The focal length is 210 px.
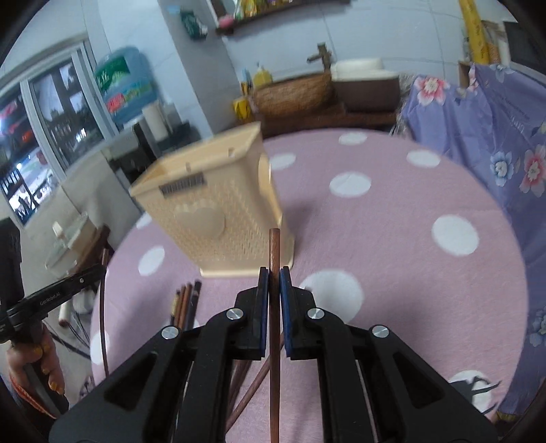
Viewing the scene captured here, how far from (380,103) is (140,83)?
1001mm

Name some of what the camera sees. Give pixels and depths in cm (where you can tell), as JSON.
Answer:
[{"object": "purple floral cloth", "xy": [495, 143]}, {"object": "round table", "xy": [410, 259], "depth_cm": 19.9}]

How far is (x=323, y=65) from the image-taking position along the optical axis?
31.58 inches

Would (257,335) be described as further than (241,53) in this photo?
No

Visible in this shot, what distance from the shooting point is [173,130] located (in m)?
0.795

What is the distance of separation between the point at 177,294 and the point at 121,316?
135 millimetres

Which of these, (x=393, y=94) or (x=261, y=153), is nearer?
(x=261, y=153)

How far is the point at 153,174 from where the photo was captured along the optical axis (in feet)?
0.718

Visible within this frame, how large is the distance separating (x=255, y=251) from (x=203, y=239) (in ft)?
0.188

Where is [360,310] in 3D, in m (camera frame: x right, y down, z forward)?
(0.086, 0.089, 0.181)

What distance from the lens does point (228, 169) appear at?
0.497 ft

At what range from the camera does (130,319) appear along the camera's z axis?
250 millimetres

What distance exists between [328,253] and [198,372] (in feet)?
0.725

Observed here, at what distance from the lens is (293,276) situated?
0.778ft

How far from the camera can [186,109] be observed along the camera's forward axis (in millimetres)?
860

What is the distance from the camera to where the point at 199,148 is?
0.702 ft

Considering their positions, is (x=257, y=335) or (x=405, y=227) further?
(x=405, y=227)

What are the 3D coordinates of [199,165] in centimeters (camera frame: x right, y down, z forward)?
(-5.8, -4.2, 15.3)
